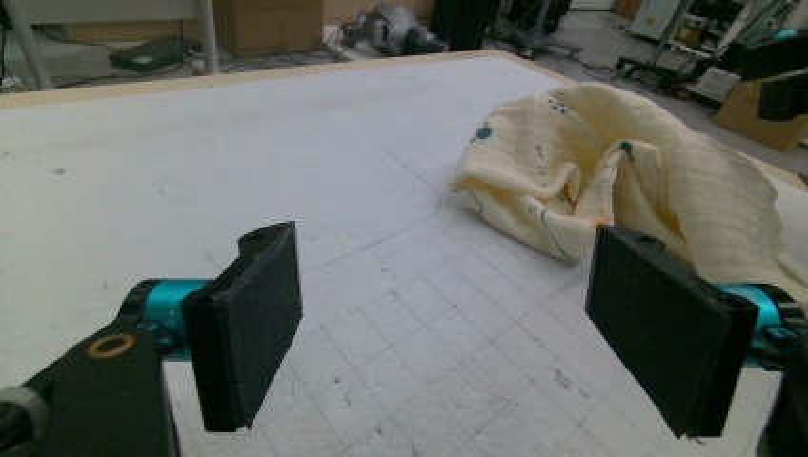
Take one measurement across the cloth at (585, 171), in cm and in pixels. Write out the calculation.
True size ~ 17.3 cm
Endpoints: (466, 149), (773, 206)
Size in pixels = sqrt((773 - 466)**2 + (206 - 149)**2) = 312 px
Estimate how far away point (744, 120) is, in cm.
251.7
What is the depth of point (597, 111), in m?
0.25
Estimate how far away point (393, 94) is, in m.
0.40
